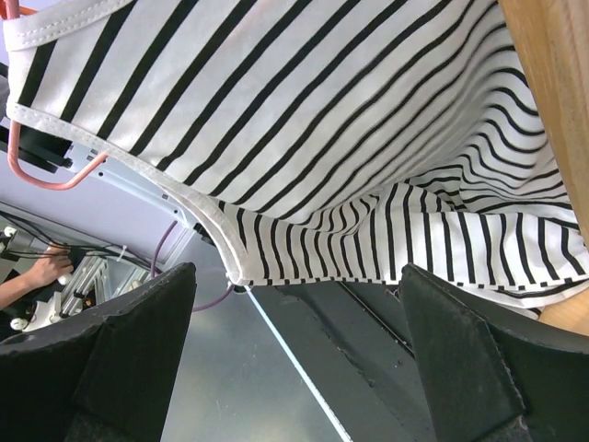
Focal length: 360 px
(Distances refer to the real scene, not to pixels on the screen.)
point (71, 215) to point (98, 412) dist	0.843 m
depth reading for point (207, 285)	0.744 m
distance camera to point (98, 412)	0.079 m
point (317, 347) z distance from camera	0.495 m
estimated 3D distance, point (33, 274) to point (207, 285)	0.419 m
